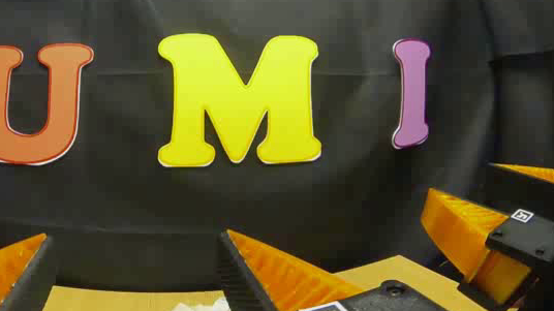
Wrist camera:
Given pixel x=238, y=245 and the wooden table at x=95, y=308, return the one closer to the camera.
pixel x=238, y=245
Straight-line distance, pixel x=390, y=143 to the wooden table at x=95, y=308 in inches? Round it. Leave out the unit.
31
In terms of depth, which comes first from the camera: pixel x=387, y=106 or pixel x=271, y=26?
pixel x=271, y=26
Judging from the image, how far is pixel x=238, y=245 from pixel x=271, y=26 in inches? Round it. Leave out the unit.
26
What's the straight distance from pixel x=387, y=106 over to pixel x=339, y=135 in inches? Round it. Leave out the unit.
7
Depth to pixel x=390, y=143, please. Answer in inches. Round it. Leave out the unit.
33
Camera distance of pixel x=339, y=135 in inches? Round it. Leave out the unit.
30
